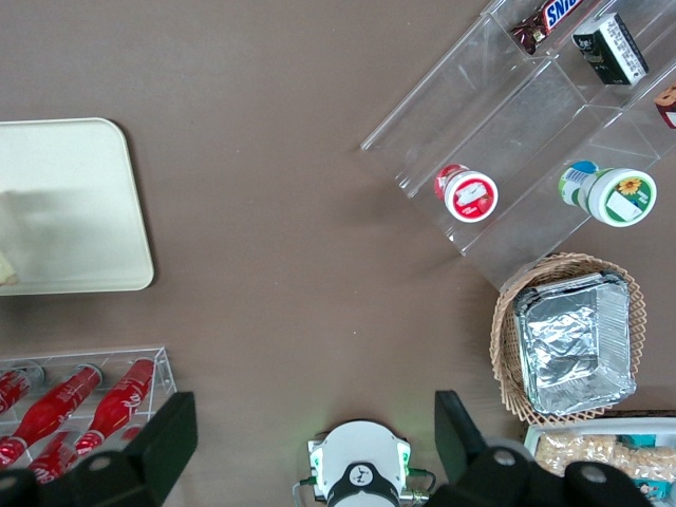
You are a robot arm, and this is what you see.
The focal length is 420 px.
Question: Between pixel (326,80) and pixel (361,433), which is nearer the lens?
Answer: Pretty sure it's pixel (326,80).

Question: Please give distance of pixel (465,81) from pixel (461,40).
Answer: Somewhere around 2.0 in.

Question: What's the distance between pixel (361,433) and pixel (459,151)?
Answer: roughly 19.9 in

Question: How far are pixel (203,85) and pixel (326,80) from each other?
Answer: Roughly 6.6 in.

Question: Find the depth of pixel (465,81).
Answer: Roughly 22.4 in from the viewpoint.

Question: So how far away from us is pixel (461,40) in this picture?
Answer: It's roughly 21.6 in from the lens.

